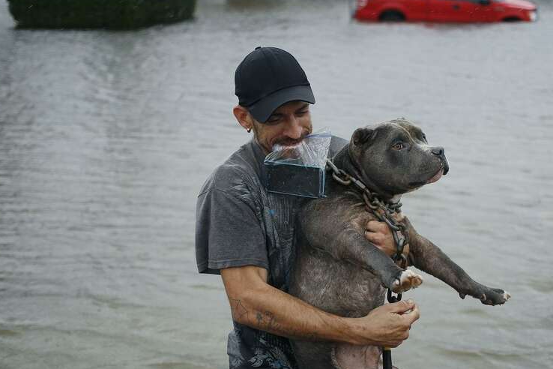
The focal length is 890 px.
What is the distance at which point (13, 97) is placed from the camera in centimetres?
1619

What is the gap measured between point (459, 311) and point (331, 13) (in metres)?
29.5

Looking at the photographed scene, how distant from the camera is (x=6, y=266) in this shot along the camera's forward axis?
777 centimetres

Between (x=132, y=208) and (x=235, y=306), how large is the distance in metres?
6.42

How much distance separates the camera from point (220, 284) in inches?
295

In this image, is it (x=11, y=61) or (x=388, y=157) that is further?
(x=11, y=61)

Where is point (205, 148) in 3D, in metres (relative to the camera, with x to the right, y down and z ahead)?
(-0.93, -0.48, 11.87)

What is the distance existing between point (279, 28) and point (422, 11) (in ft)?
18.6

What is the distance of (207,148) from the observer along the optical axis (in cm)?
1182

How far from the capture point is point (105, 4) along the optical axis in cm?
2878

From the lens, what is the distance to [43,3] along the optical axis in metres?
28.7

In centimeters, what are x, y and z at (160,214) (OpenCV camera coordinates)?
(-117, 30, 912)

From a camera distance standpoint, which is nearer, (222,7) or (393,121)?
(393,121)

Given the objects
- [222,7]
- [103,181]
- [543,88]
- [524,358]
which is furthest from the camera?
[222,7]

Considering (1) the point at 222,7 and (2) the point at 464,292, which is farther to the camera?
(1) the point at 222,7

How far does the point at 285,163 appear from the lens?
2957mm

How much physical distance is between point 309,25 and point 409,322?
2692cm

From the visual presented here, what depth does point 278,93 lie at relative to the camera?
120 inches

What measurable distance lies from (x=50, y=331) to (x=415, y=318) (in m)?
4.25

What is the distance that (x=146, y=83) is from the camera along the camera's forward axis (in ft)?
57.4

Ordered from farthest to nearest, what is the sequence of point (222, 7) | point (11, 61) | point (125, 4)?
point (222, 7), point (125, 4), point (11, 61)

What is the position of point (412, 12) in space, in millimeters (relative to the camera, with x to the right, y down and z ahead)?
(4744, -5992, 30996)

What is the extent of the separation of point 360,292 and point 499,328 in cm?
364
